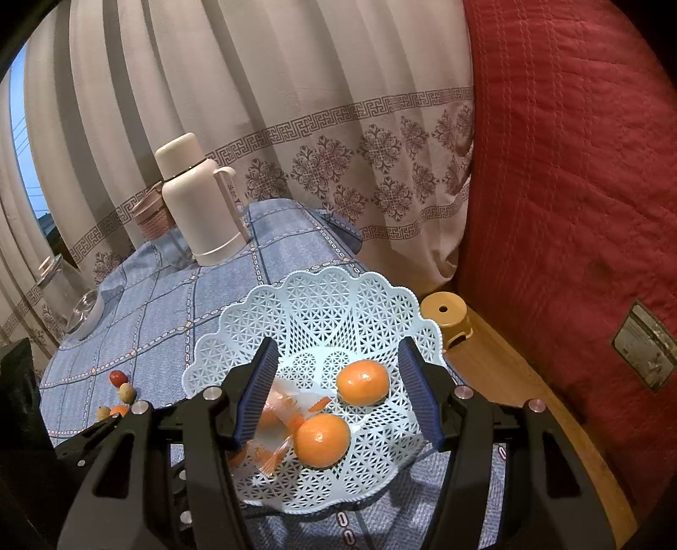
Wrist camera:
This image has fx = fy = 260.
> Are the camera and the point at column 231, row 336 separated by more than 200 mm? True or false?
True
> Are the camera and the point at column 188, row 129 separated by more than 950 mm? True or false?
False
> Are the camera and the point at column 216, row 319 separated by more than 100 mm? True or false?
True
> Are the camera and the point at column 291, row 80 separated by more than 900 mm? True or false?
False
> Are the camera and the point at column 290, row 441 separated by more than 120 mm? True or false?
True
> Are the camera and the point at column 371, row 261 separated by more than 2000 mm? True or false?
False
